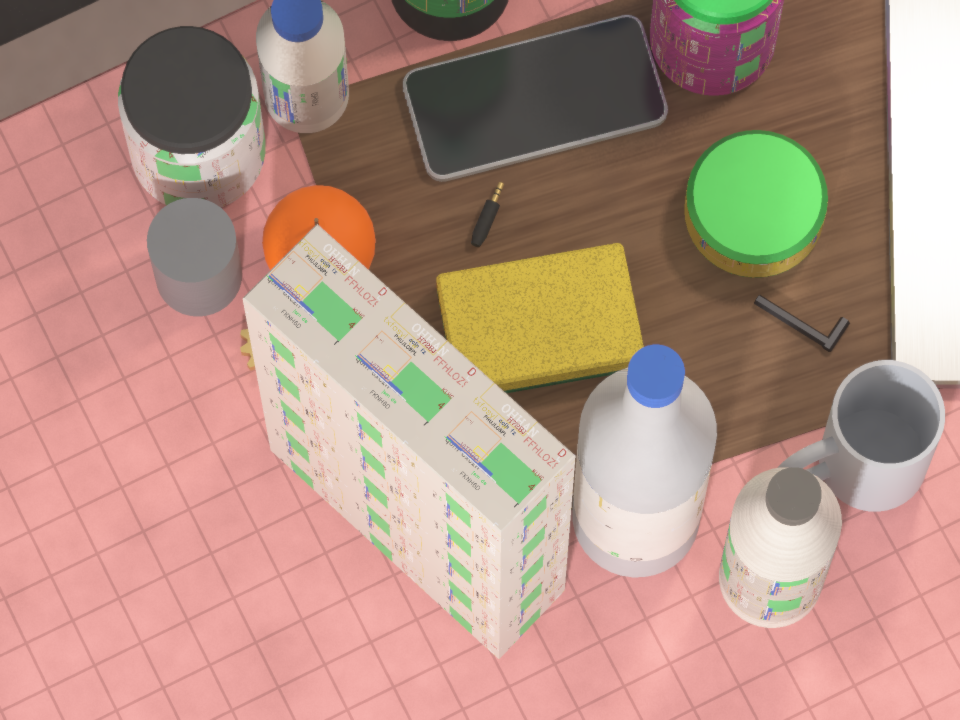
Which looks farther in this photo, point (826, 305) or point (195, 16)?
point (195, 16)

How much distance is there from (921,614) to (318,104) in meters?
0.471

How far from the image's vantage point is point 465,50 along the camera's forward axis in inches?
100.67

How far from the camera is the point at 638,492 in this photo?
7.483ft

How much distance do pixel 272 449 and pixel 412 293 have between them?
0.130m

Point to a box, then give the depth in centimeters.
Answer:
(411, 441), 217.2 centimeters

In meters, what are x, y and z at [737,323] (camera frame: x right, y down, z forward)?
(0.155, -0.022, 2.507)

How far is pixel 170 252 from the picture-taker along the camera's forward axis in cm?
245.0

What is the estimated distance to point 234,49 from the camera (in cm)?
243.6

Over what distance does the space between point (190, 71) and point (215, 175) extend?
7.0cm

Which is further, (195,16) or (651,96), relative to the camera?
(195,16)

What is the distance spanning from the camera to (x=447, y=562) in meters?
2.334

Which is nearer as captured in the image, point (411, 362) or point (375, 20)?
point (411, 362)

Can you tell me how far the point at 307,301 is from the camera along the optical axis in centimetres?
219.4

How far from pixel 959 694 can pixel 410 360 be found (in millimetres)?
454

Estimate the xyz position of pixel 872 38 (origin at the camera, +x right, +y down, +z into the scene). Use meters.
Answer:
(0.242, -0.198, 2.559)

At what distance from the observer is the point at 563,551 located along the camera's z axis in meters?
2.356

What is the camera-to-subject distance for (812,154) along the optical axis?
2538mm
